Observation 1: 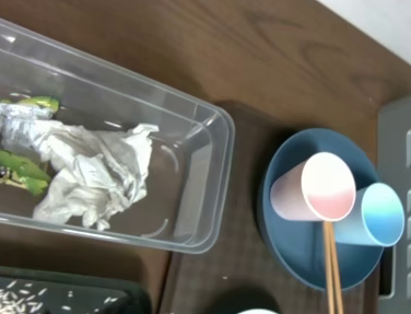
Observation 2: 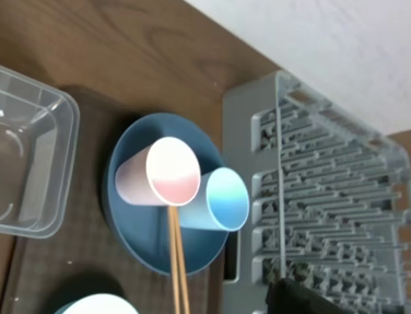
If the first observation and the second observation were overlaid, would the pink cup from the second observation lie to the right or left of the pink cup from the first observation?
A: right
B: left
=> B
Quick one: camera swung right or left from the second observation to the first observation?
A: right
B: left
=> B
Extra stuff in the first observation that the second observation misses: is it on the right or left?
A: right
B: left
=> B
